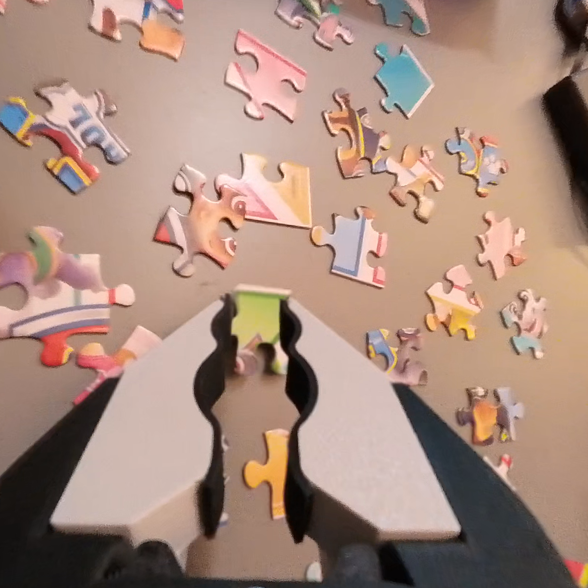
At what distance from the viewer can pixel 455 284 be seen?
0.261m

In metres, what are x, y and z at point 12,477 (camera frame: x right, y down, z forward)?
(-0.050, 0.033, 0.063)

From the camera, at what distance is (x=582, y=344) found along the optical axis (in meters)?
0.319

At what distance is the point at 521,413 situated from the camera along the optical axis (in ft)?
0.879

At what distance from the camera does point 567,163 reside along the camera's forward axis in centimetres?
35.8

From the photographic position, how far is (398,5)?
287mm

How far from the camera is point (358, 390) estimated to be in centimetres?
9.1

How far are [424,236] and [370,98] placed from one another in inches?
3.47

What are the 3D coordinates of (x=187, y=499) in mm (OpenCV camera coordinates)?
(-18, 35, 63)

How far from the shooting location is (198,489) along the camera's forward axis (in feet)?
0.213

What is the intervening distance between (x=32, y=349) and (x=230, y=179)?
0.115 meters

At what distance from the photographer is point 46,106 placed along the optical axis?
16.2cm

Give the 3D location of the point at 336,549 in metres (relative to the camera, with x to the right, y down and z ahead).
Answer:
(0.007, 0.046, 0.068)

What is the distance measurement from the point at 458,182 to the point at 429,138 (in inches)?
1.35

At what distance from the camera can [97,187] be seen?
16.5 cm
